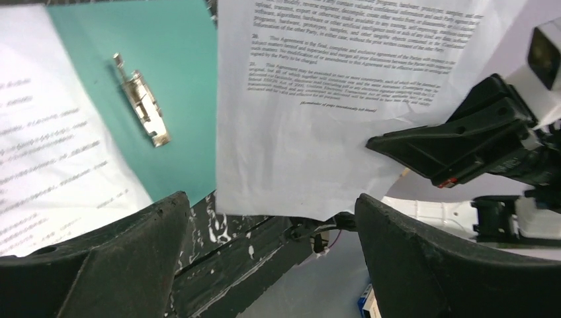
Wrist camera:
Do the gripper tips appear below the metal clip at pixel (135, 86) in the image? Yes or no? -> yes
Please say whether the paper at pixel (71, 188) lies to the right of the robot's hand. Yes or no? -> no
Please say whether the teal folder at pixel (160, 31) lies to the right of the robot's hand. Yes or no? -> no
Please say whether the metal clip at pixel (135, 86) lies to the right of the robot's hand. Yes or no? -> no
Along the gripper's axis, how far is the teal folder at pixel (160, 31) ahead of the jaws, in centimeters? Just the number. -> 35.5
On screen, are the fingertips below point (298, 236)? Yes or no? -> no
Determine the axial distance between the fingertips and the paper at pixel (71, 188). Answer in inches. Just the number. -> 4.0
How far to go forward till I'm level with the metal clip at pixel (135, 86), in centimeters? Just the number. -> 25.2
